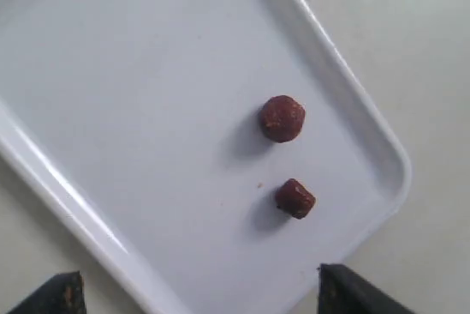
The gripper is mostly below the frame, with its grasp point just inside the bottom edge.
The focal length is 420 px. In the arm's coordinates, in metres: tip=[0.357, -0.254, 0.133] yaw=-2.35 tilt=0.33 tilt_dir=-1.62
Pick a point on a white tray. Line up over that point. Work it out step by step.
White tray: at (121, 106)
Spot straight below the gripper: (139, 205)
Offset right in the image ≈ -0.010 m
Offset up in the image ≈ 0.059 m
Image right, in the arm's axes = (cos(yaw), sin(yaw)) = (cos(-2.35), sin(-2.35)) = (-0.703, -0.711)
Image up, in the arm's axes = (-sin(yaw), cos(yaw)) = (0.711, -0.703)
Move = offset right * image right + offset up * image up = -0.010 * (-0.703, -0.711) + 0.059 * (0.711, -0.703) = (0.049, -0.034) m
Target = tip + move = (0.357, -0.254) + (0.049, -0.034) = (0.406, -0.288) m
Distance to move = sqrt(0.049^2 + (-0.034)^2) = 0.060 m
Lined up already (within 0.02 m)? 0.060 >= 0.02, so no
